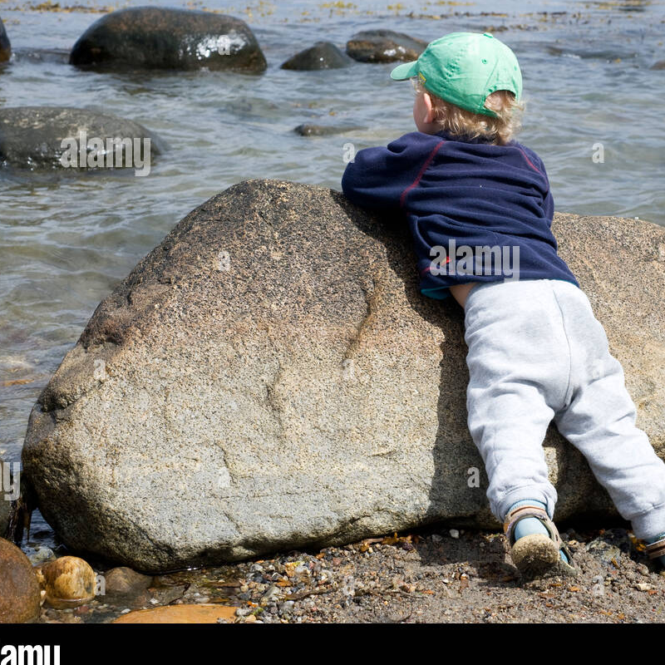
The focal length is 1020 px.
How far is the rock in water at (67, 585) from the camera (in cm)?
329.9
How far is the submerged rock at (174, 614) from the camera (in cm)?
316.2
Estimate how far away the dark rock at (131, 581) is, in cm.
335.5
